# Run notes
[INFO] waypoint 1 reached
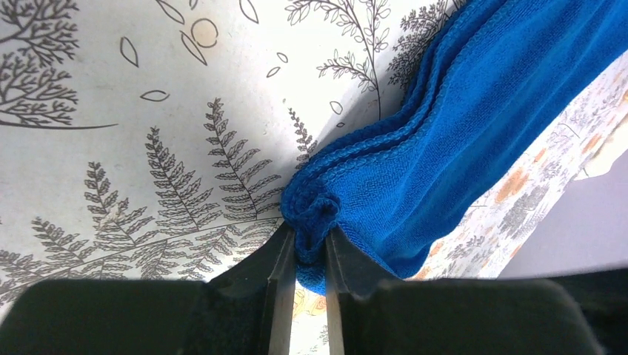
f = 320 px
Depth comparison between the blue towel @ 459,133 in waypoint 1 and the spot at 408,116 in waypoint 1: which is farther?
The blue towel @ 459,133 in waypoint 1
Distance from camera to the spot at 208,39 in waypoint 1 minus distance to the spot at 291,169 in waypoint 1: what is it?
Roughly -4.5 cm
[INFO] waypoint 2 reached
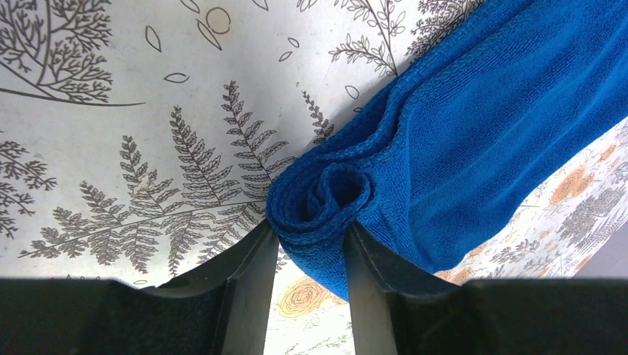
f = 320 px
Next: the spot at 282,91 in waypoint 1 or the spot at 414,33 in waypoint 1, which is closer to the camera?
The spot at 282,91 in waypoint 1
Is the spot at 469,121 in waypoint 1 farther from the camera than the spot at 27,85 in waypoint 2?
Yes
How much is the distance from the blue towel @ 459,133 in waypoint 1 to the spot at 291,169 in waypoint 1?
Roughly 10.0 cm
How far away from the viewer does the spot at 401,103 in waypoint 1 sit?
Roughly 15.2 cm
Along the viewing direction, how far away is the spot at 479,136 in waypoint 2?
Roughly 17.1 cm
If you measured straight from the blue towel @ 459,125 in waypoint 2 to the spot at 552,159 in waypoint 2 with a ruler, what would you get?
Roughly 11.0 cm
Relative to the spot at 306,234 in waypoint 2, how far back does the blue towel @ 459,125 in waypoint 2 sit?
Roughly 3.1 cm
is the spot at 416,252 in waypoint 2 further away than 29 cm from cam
No
